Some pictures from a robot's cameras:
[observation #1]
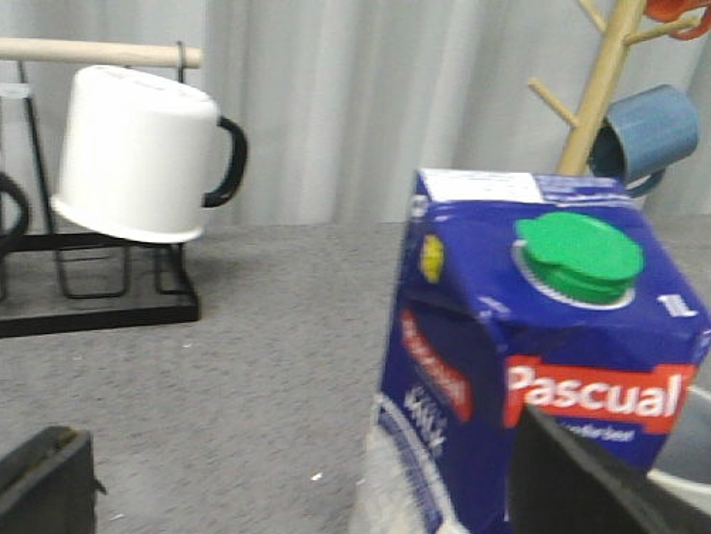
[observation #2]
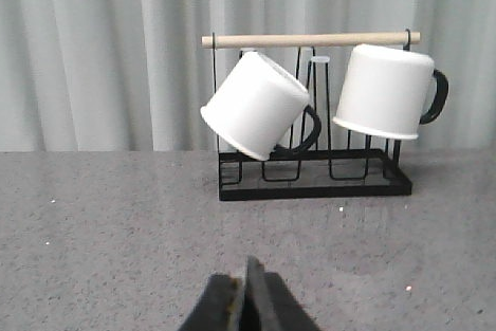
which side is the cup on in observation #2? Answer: right
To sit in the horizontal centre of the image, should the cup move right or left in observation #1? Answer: right
